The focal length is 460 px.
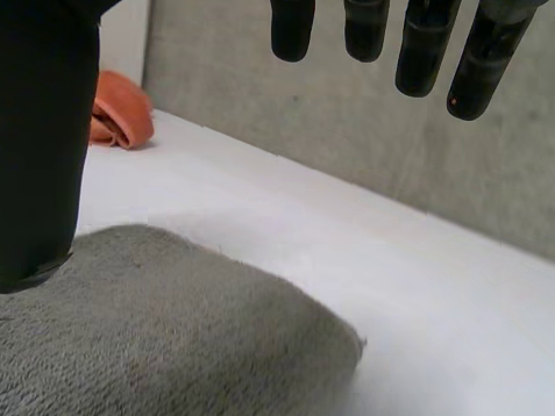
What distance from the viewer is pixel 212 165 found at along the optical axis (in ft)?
2.131

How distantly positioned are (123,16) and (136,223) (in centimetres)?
60.5

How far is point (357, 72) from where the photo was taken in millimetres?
693

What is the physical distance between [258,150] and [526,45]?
0.424 metres

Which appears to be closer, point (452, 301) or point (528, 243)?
point (452, 301)

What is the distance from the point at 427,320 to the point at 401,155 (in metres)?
0.352

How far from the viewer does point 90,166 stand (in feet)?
1.746

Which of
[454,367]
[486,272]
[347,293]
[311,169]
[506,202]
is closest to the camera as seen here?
[454,367]

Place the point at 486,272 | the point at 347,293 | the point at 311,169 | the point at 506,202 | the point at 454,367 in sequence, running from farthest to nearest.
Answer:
the point at 311,169
the point at 506,202
the point at 486,272
the point at 347,293
the point at 454,367

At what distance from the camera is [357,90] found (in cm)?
69.8

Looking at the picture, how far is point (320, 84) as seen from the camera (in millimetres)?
731

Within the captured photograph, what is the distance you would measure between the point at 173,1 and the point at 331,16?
34.1cm

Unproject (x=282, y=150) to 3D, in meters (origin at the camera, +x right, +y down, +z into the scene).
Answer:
(0.008, -0.099, 0.795)

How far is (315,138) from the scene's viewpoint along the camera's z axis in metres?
0.754

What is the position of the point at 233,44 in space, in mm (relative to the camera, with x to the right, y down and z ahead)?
(-78, -287, 813)

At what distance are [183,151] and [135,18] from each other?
361mm

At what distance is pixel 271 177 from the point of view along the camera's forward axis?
66.1cm

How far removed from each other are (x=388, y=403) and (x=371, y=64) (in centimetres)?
52.4

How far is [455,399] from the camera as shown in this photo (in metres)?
0.290

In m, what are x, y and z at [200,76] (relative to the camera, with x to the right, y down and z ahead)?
(-0.144, -0.248, 0.869)

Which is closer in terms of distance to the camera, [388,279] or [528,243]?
[388,279]

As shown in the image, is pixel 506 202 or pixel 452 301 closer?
pixel 452 301

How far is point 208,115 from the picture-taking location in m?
0.875
